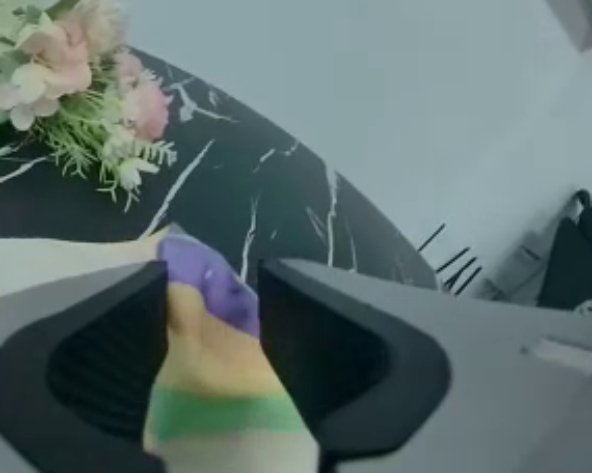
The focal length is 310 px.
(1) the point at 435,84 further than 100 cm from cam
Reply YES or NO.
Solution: NO
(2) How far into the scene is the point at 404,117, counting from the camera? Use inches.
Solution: 31.7 in
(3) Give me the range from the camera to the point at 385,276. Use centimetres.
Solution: 35.1 cm
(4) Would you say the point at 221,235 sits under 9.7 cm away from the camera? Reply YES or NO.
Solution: NO
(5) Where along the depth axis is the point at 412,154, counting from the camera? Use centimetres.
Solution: 90.0 cm
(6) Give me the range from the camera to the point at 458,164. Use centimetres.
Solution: 97.4 cm
